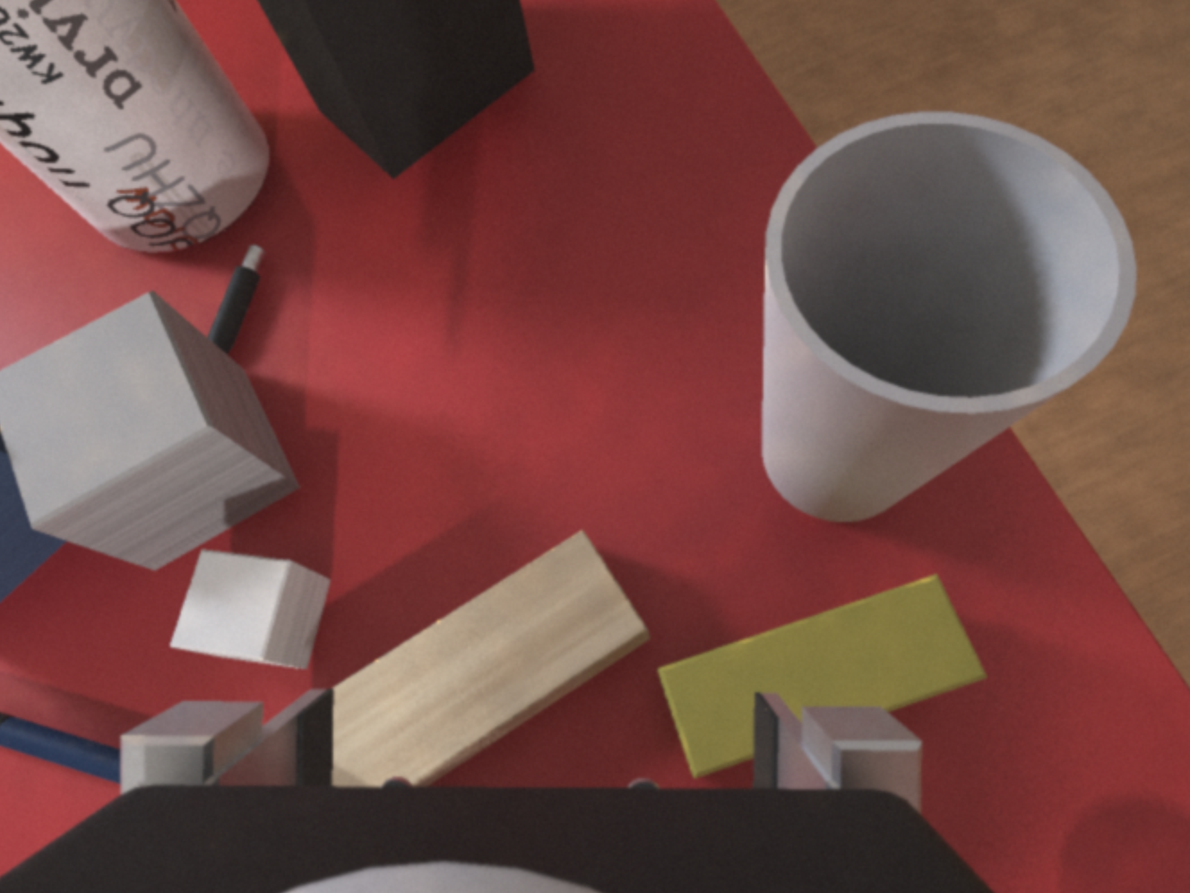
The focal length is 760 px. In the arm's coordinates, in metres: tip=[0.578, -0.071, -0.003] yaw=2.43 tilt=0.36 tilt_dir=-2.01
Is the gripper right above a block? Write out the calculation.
Block: pixel (482, 669)
Spot straight below the gripper: (583, 743)
Offset right in the image ≈ -0.026 m
Offset up in the image ≈ 0.018 m
Image right, in the arm's axes = (cos(yaw), sin(yaw)) = (cos(2.43), sin(2.43)) = (-0.757, 0.653)
Image up, in the arm's axes = (-sin(yaw), cos(yaw)) = (-0.653, -0.757)
Move = offset right × image right + offset up × image up = -0.026 × (-0.757, 0.653) + 0.018 × (-0.653, -0.757) = (0.008, -0.031) m
New position = tip + move = (0.578, -0.071) + (0.008, -0.031) = (0.586, -0.102) m
Length of the move = √(0.008² + (-0.031)²) = 0.032 m
Lined up (within 0.02 m)? 0.032 ≥ 0.02, so no
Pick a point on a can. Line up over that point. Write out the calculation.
Can: pixel (113, 108)
Spot straight below the gripper: (583, 743)
Offset right in the image ≈ -0.141 m
Offset up in the image ≈ 0.182 m
Image right, in the arm's axes = (cos(yaw), sin(yaw)) = (cos(2.43), sin(2.43)) = (-0.757, 0.653)
Image up, in the arm's axes = (-sin(yaw), cos(yaw)) = (-0.653, -0.757)
Move = offset right × image right + offset up × image up = -0.141 × (-0.757, 0.653) + 0.182 × (-0.653, -0.757) = (-0.012, -0.230) m
New position = tip + move = (0.578, -0.071) + (-0.012, -0.230) = (0.566, -0.301) m
Length of the move = √((-0.012)² + (-0.230)²) = 0.230 m
Lined up before the move (within 0.02 m)? 0.230 ≥ 0.02, so no
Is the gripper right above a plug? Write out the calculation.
Plug: pixel (237, 300)
Spot straight below the gripper: (583, 743)
Offset right in the image ≈ -0.127 m
Offset up in the image ≈ 0.149 m
Image right, in the arm's axes = (cos(yaw), sin(yaw)) = (cos(2.43), sin(2.43)) = (-0.757, 0.653)
Image up, in the arm's axes = (-sin(yaw), cos(yaw)) = (-0.653, -0.757)
Move = offset right × image right + offset up × image up = -0.127 × (-0.757, 0.653) + 0.149 × (-0.653, -0.757) = (-0.001, -0.196) m
New position = tip + move = (0.578, -0.071) + (-0.001, -0.196) = (0.577, -0.267) m
Length of the move = √((-0.001)² + (-0.196)²) = 0.196 m
Lined up (within 0.02 m)? 0.196 ≥ 0.02, so no
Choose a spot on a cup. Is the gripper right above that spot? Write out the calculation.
Cup: pixel (927, 302)
Spot straight below the gripper: (583, 743)
Offset right in the image ≈ 0.095 m
Offset up in the image ≈ 0.110 m
Image right, in the arm's axes = (cos(yaw), sin(yaw)) = (cos(2.43), sin(2.43)) = (-0.757, 0.653)
Image up, in the arm's axes = (-sin(yaw), cos(yaw)) = (-0.653, -0.757)
Move = offset right × image right + offset up × image up = 0.095 × (-0.757, 0.653) + 0.110 × (-0.653, -0.757) = (-0.144, -0.021) m
New position = tip + move = (0.578, -0.071) + (-0.144, -0.021) = (0.434, -0.092) m
Length of the move = √((-0.144)² + (-0.021)²) = 0.146 m
Lined up (within 0.02 m)? 0.146 ≥ 0.02, so no
